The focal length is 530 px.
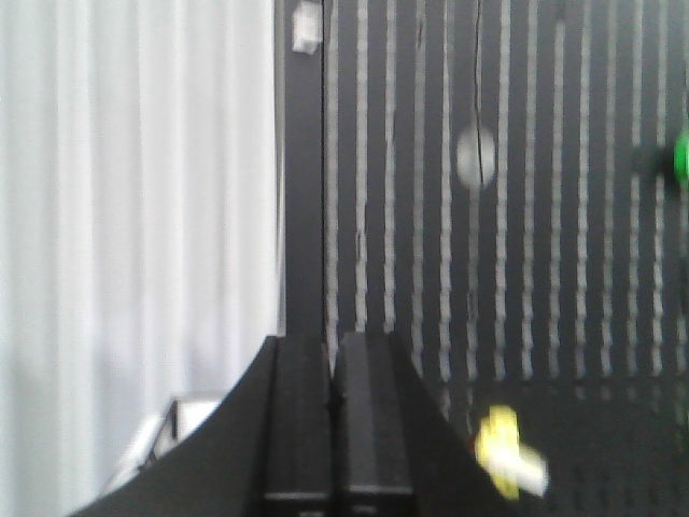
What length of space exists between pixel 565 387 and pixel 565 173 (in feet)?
0.397

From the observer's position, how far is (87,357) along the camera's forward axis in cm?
98.5

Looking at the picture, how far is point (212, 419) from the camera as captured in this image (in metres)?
0.079

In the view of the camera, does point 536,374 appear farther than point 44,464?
No

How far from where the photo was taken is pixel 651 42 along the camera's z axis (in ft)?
1.007

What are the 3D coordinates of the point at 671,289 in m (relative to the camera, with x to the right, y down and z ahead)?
(0.195, 0.030, 0.307)

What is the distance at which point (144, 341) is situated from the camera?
100.4cm

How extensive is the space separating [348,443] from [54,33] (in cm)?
102.1

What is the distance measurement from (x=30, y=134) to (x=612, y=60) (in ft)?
2.911

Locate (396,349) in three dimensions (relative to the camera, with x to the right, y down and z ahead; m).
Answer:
(0.012, 0.022, 0.103)

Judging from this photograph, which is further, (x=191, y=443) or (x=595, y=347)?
(x=595, y=347)

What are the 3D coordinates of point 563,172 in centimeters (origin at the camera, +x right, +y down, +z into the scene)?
(13.0, -3.6, 30.1)

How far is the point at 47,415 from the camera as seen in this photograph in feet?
3.239

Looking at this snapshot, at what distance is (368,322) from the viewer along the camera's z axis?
29.3 cm

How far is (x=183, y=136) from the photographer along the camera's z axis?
0.905 metres

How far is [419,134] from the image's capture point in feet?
0.964

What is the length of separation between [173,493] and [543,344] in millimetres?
276

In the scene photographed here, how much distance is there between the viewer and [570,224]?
0.301m

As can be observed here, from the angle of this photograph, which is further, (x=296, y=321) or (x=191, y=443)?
(x=296, y=321)

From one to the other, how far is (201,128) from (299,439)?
0.879 metres

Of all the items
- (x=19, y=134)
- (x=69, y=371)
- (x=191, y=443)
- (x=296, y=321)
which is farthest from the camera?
(x=69, y=371)

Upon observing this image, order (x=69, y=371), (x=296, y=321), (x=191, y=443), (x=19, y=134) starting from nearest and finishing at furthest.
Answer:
(x=191, y=443) → (x=296, y=321) → (x=19, y=134) → (x=69, y=371)
